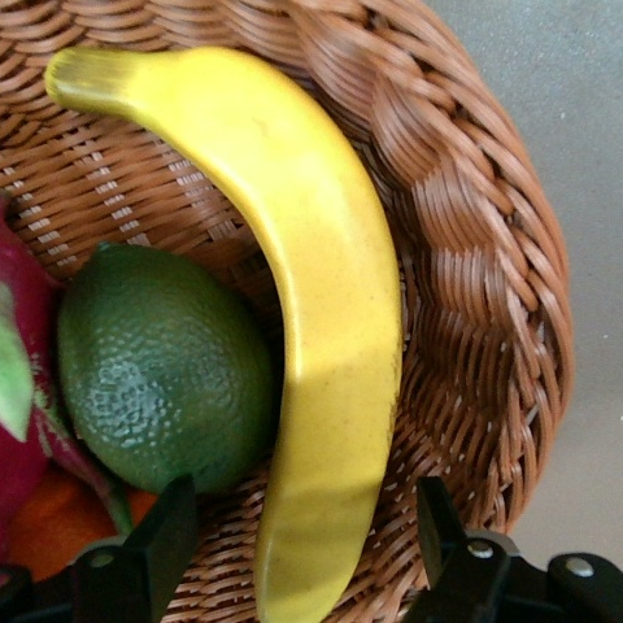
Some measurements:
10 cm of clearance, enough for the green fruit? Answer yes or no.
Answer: yes
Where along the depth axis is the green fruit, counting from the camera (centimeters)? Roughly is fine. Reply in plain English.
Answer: Looking through the camera, the green fruit is about 14 cm away.
